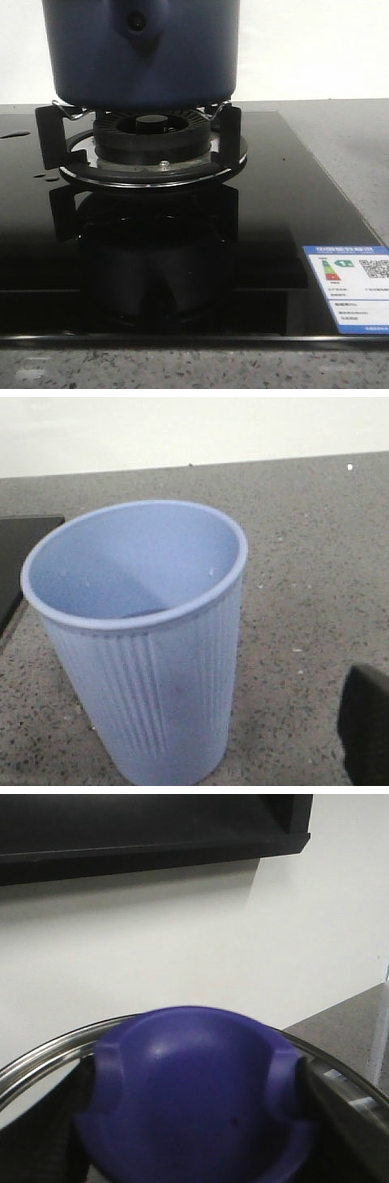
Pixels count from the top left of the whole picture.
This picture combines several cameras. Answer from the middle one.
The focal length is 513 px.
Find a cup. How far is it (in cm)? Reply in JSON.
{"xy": [139, 643], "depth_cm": 16.0}
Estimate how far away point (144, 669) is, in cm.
16.9
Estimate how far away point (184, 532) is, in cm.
22.1
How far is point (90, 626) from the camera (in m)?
0.158
